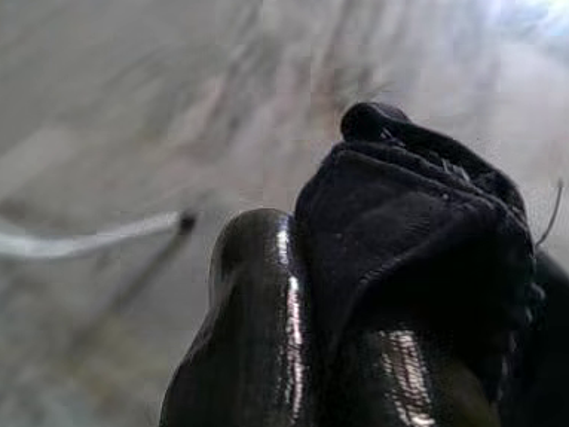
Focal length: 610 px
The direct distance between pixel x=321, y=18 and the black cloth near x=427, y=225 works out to 122.6 centimeters.
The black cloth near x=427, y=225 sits 6.9 centimeters from the camera.
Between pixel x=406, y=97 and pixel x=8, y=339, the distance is 76.4 centimeters.
